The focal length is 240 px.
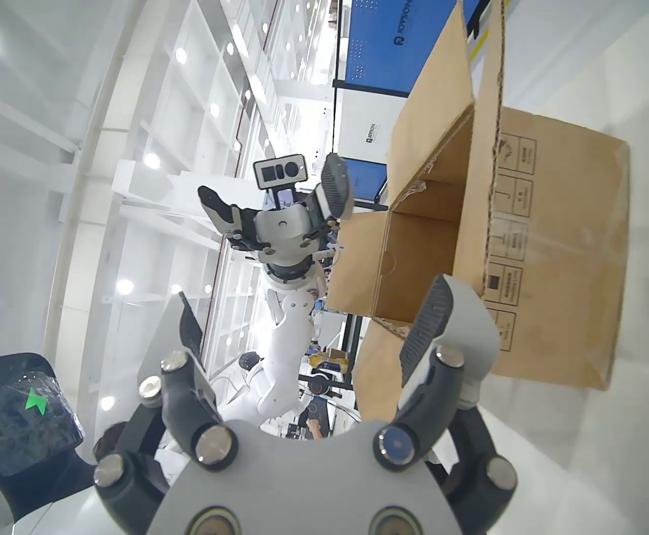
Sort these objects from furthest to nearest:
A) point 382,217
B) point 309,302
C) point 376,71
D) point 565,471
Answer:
point 376,71
point 382,217
point 309,302
point 565,471

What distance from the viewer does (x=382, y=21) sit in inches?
75.97

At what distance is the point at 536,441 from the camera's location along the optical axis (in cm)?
25.3

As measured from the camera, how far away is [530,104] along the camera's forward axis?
1.168 meters

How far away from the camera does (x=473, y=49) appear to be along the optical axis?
6.134 feet

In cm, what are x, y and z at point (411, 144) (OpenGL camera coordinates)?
(14.1, 17.9, -35.4)

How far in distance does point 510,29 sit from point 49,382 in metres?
2.657

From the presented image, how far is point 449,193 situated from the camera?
416 mm

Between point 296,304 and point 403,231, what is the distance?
0.280m

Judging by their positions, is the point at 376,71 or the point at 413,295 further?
the point at 376,71

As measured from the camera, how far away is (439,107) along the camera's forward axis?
0.870 ft

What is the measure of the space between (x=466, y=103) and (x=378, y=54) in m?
2.801

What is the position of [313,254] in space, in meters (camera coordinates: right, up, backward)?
(-0.006, 0.014, -0.335)

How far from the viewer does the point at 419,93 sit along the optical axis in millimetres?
320

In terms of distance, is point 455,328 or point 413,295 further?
point 413,295

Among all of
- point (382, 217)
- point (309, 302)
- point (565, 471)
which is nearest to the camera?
point (565, 471)

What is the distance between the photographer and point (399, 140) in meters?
0.409

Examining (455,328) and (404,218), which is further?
(404,218)

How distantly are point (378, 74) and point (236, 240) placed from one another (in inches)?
118.80

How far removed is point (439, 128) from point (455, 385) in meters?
0.293

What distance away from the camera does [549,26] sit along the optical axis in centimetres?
102.3

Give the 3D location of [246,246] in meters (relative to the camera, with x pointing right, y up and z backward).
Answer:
(-0.078, 0.020, -0.274)
